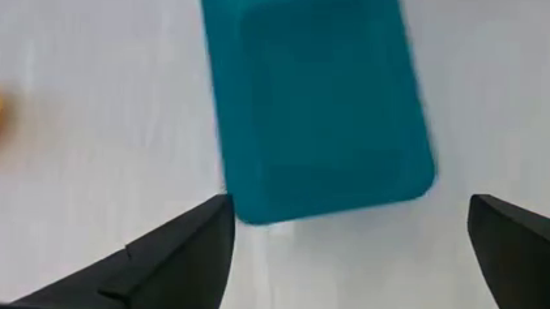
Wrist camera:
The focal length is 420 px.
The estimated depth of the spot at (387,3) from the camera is 30.8 centimeters.
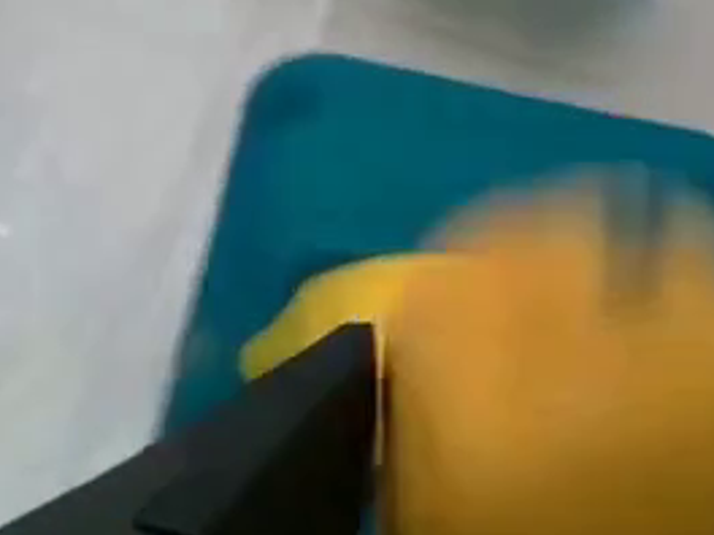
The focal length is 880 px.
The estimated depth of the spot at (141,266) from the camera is 24.7 centimeters.
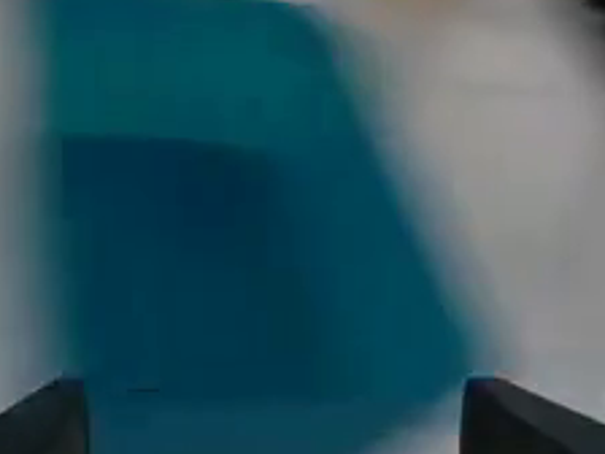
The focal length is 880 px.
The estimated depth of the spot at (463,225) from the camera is 41.3 centimeters.
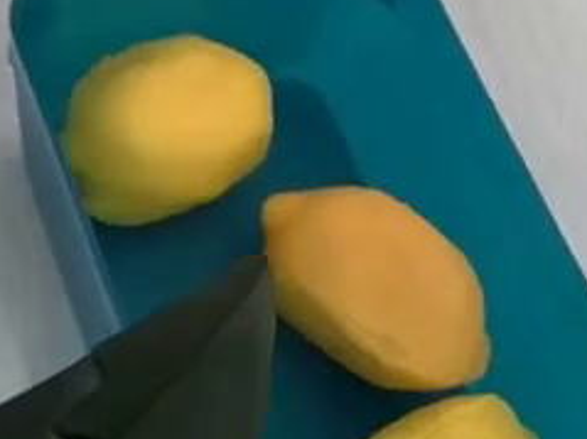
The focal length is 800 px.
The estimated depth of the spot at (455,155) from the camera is 24.8 centimeters.
